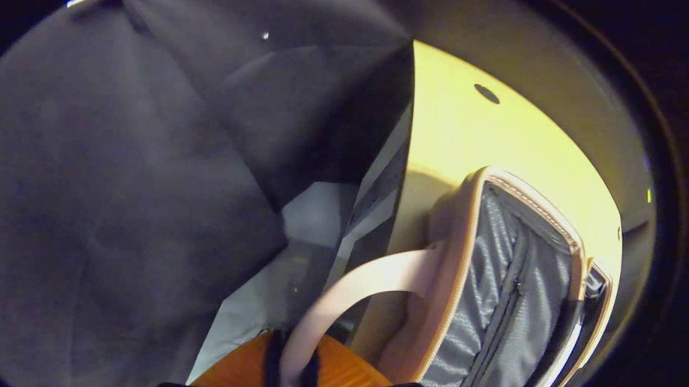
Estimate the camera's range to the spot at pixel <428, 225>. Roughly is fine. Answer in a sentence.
From the viewpoint of this photo, the spot at pixel <428, 225> is 20 cm away.
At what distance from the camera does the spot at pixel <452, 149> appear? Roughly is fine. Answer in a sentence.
The spot at pixel <452, 149> lies at roughly 27 cm from the camera.
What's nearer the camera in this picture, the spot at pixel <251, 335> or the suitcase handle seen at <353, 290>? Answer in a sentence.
Out of the spot at pixel <251, 335> and the suitcase handle seen at <353, 290>, closest to the camera is the suitcase handle seen at <353, 290>.
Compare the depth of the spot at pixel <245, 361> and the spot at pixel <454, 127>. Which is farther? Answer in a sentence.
Measured from the camera, the farther of the spot at pixel <245, 361> and the spot at pixel <454, 127> is the spot at pixel <454, 127>.
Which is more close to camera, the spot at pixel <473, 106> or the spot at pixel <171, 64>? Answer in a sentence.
In the depth comparison of the spot at pixel <473, 106> and the spot at pixel <171, 64>, the closer one is the spot at pixel <171, 64>.
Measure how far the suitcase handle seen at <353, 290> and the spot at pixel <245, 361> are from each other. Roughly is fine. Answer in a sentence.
The real-world distance between the suitcase handle seen at <353, 290> and the spot at pixel <245, 361> is approximately 7 cm.
